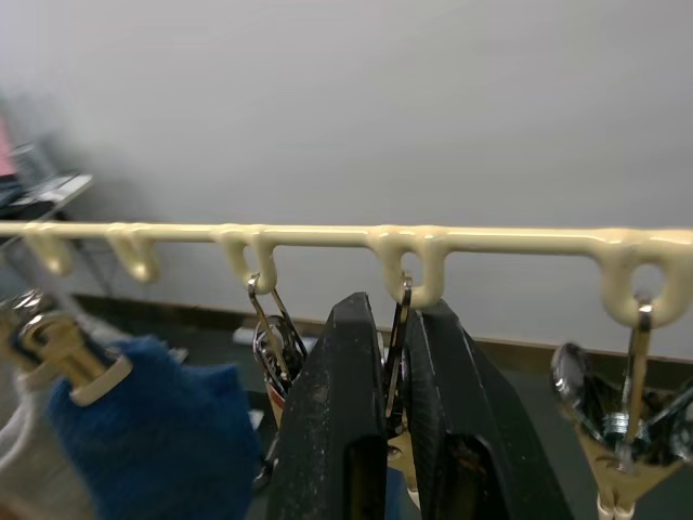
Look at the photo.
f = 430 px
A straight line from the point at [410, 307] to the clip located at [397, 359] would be 1.2 centimetres long.
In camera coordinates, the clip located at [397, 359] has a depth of 9.1 centimetres.
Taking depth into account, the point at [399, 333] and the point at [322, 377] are 2.7 centimetres apart.
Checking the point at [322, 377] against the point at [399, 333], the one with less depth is the point at [322, 377].
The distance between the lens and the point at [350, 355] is 7.2 centimetres.
